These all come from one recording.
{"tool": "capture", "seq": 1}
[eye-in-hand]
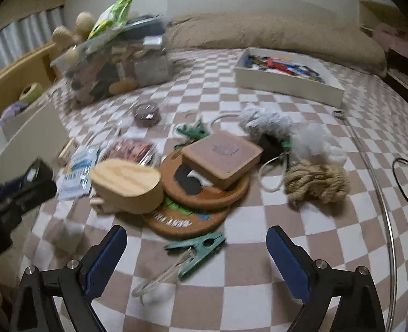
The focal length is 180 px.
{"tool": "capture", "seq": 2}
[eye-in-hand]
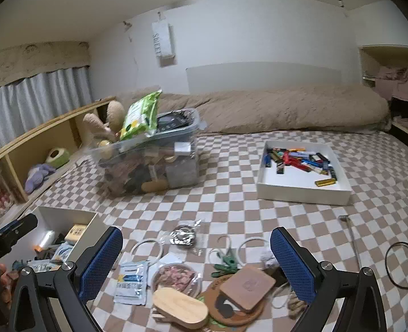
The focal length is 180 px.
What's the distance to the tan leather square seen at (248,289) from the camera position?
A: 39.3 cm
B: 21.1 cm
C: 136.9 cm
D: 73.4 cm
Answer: B
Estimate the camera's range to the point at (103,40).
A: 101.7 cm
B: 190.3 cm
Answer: A
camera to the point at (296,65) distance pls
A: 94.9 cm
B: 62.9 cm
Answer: A
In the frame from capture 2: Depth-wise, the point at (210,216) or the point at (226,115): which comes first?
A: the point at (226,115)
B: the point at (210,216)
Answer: B
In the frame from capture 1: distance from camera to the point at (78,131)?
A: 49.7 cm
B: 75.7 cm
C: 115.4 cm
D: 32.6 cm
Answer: D
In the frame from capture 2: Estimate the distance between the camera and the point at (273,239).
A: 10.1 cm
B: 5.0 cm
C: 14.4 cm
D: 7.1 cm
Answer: A
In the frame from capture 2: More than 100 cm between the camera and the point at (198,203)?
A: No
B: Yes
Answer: A
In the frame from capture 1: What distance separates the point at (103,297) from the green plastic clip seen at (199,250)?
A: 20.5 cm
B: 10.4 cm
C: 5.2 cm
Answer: B
